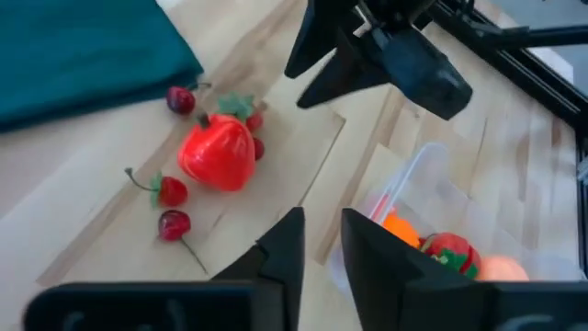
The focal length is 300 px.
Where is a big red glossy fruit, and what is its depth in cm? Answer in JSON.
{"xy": [217, 150], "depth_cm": 21.4}
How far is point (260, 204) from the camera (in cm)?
26.3
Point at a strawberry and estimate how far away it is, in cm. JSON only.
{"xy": [168, 189], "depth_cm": 22.6}
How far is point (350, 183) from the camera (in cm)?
30.5
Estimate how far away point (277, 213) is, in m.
0.265
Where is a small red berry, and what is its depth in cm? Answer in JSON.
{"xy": [180, 97], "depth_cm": 25.2}
